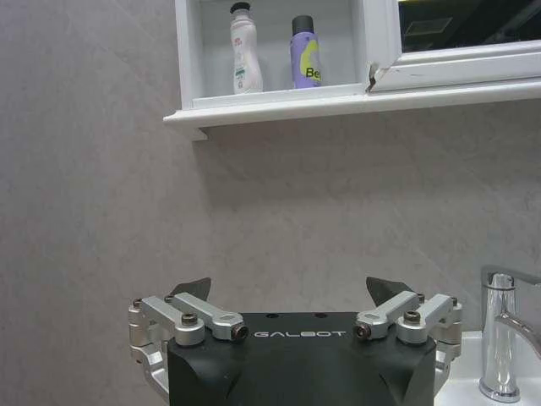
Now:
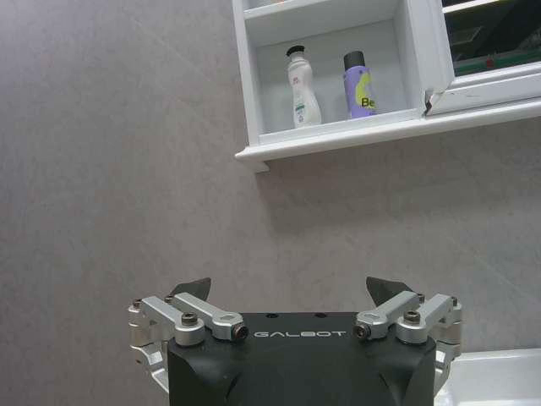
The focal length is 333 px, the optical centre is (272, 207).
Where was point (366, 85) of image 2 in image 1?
[312, 53]
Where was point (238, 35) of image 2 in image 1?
out of view
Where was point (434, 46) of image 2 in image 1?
[384, 17]
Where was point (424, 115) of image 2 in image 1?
[368, 91]
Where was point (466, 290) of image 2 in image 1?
[398, 274]
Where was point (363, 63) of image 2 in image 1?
[311, 30]
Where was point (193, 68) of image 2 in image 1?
[130, 19]
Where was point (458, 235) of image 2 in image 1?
[395, 219]
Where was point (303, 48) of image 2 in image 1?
[248, 6]
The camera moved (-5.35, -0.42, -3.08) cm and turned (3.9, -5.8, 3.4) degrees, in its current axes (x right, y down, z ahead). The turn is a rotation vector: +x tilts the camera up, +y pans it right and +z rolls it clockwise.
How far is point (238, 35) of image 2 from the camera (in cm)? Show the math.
Match in image 1: out of view, so can't triangulate
Estimated depth ≈ 54.8 cm
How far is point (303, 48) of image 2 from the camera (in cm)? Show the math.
Match in image 1: (248, 6)
Lens distortion: small
Corrected for the turn = (248, 6) rotated by (-3.9, 5.8, -3.4) degrees = (271, 37)
Parallax in x = 271 - 303 = -32 px
Pixels from centre = 271 - 272 = -1 px
Depth = (focal length · move right - pixels from centre · move ahead) / parallax = (333 · (-5.35) - (-1) · (-3.08)) / (-32) = (-1781.55 - 3.08) / (-32) = -1784.63 / (-32) = 55.8 cm
